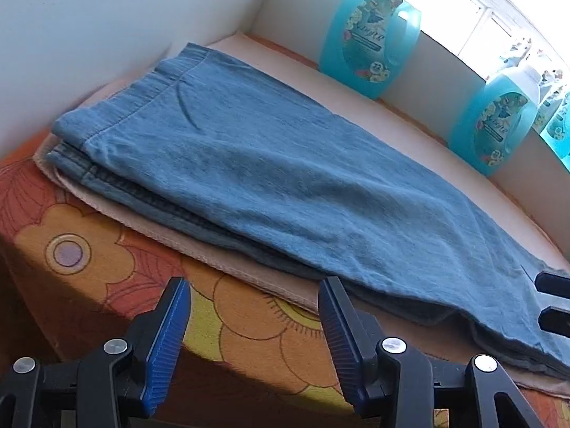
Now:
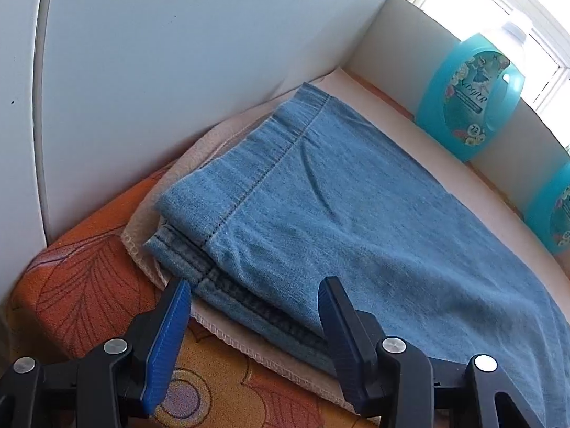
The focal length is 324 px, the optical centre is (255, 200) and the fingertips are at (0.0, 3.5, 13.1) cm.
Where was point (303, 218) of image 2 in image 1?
[167, 133]
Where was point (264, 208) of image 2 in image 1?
[136, 127]
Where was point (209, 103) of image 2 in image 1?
[99, 65]
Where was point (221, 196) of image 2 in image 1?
[99, 119]
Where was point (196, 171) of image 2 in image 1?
[85, 109]
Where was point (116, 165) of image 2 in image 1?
[31, 111]
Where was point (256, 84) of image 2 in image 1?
[144, 49]
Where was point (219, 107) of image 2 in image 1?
[110, 68]
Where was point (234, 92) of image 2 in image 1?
[124, 56]
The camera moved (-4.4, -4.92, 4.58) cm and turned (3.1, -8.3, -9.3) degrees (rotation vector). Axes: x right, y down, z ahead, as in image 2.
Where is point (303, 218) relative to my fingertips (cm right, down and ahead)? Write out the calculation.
In image 1: (167, 133)
Lens distortion: small
Without the rotation = (167, 133) rotated by (-3.1, 8.3, 9.3) degrees = (226, 143)
Disparity in x = 226 − 303 = -77 px
Pixels from centre = 226 − 255 = -29 px
Depth = (focal length × move right − pixels from centre × move ahead) / disparity = (324 × (-4.4) − (-29) × 4.58) / (-77) = (-1425.6 − (-132.82)) / (-77) = -1292.78 / (-77) = 16.8 cm
Right of the camera = (x − centre x) × depth / focal length = (303 − 255) × 16.8 / 324 = 2.5 cm
Down from the camera = (y − centre y) × depth / focal length = (218 − 200) × 16.8 / 324 = 0.9 cm
Offset = (right, down, depth) − fingertips = (2.5, 0.9, 16.8) − (0.0, 3.5, 13.1) = (2.5, -2.6, 3.7) cm
If I closed now, would that point be between the fingertips? no
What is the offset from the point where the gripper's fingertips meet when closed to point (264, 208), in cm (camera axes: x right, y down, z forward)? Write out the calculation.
In image 1: (136, 127)
Lens distortion: too large to triangulate
Estimated depth ≈ 16.5 cm
Right of the camera = (x − centre x) × depth / focal length = (264 − 255) × 16.5 / 324 = 0.5 cm
Down from the camera = (y − centre y) × depth / focal length = (208 − 200) × 16.5 / 324 = 0.4 cm
Offset = (right, down, depth) − fingertips = (0.5, 0.4, 16.5) − (0.0, 3.5, 13.1) = (0.5, -3.1, 3.4) cm
If I closed now, would that point be between the fingertips? no
